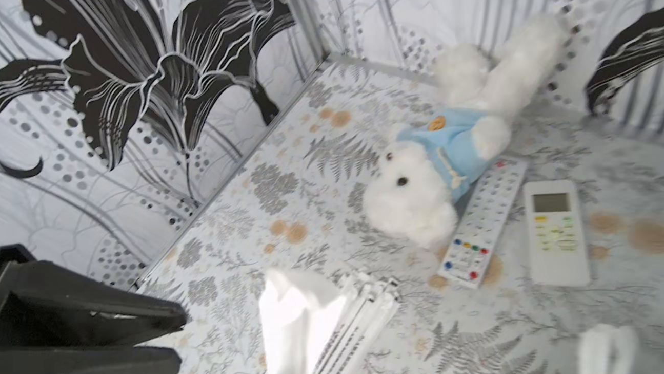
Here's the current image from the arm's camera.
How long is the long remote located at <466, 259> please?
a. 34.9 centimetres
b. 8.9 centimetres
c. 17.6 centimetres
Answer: c. 17.6 centimetres
